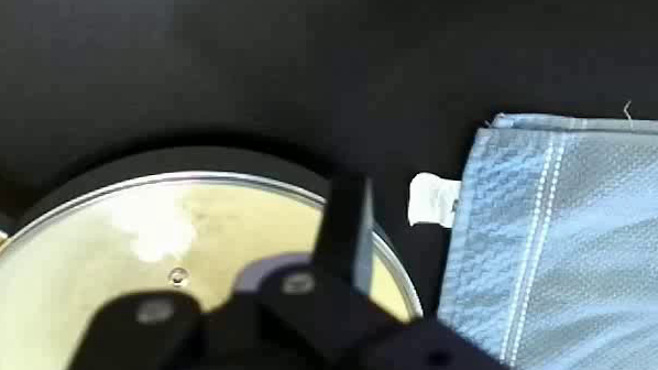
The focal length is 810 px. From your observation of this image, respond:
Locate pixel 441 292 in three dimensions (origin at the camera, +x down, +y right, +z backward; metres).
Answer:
(0.074, 0.079, -0.559)

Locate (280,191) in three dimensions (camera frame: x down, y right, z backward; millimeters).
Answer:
(3, -26, -450)

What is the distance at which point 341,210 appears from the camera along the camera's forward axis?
0.141 m

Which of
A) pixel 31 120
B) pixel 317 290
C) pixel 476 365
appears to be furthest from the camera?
pixel 31 120

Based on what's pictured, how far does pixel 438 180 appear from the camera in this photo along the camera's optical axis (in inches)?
20.76

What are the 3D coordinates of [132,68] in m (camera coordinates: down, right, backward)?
(-0.067, -0.111, -0.479)

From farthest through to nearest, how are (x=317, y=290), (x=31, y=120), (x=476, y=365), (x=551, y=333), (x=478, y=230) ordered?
(x=551, y=333) → (x=478, y=230) → (x=31, y=120) → (x=317, y=290) → (x=476, y=365)

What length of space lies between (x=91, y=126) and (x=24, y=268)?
87 mm

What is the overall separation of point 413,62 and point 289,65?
75 millimetres

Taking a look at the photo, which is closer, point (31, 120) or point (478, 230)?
point (31, 120)

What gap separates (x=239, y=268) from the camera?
53.2 centimetres

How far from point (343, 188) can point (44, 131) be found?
15.04 inches

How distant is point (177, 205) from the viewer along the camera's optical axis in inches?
20.03

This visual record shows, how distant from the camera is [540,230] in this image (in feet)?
1.792

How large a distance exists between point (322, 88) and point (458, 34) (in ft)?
0.296

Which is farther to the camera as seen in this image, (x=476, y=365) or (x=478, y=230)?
(x=478, y=230)

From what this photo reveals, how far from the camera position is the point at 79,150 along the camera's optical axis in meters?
0.496

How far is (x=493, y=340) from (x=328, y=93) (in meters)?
0.222

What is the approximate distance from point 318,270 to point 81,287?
0.431m

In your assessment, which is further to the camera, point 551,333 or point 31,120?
point 551,333

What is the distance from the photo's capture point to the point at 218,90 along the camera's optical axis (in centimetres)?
49.0

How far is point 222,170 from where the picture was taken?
1.486ft

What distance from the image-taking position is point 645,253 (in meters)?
0.568
